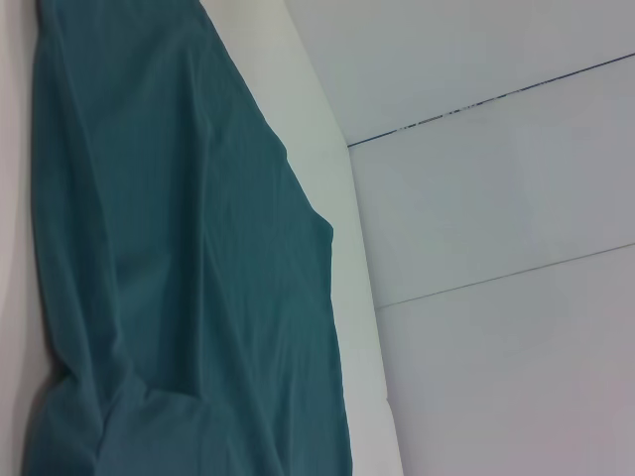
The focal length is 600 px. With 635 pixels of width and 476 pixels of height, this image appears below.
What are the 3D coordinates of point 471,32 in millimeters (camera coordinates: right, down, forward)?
(282, -369, 1070)

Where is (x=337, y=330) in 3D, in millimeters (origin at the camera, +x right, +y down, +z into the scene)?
(34, 111, 753)

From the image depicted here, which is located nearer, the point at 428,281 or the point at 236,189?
the point at 236,189

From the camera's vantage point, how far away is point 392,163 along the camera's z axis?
1.23 metres

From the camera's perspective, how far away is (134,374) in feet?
0.88

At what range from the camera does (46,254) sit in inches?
10.26

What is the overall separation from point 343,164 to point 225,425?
884 mm

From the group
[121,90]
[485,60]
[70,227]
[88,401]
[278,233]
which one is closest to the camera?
[88,401]

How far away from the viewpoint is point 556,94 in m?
1.17

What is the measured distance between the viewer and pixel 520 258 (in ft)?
3.41

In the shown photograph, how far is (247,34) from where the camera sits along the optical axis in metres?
0.72

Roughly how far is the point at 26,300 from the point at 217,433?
0.12m

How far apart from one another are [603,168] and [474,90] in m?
0.28

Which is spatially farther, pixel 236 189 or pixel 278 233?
pixel 278 233

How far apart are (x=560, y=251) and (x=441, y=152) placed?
1.014 ft

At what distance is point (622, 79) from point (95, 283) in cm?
114.1

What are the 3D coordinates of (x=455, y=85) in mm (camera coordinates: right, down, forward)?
(278, -301, 1166)

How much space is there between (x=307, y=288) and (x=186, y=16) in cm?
30.0

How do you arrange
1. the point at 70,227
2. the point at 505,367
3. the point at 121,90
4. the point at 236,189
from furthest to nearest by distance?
1. the point at 505,367
2. the point at 236,189
3. the point at 121,90
4. the point at 70,227

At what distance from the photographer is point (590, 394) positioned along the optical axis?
90.1cm

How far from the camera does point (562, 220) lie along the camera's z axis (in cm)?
104.5

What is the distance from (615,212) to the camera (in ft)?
3.34

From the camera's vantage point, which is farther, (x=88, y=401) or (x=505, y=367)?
(x=505, y=367)
